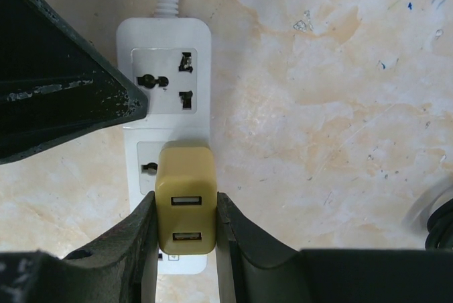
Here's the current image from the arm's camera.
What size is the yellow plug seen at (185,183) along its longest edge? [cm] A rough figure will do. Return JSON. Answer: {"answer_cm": 5}
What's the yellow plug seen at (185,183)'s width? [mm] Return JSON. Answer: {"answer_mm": 25}
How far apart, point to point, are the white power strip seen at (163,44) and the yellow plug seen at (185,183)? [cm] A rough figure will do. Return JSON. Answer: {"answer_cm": 7}
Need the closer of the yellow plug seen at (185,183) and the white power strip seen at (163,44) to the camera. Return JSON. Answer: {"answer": "yellow plug"}
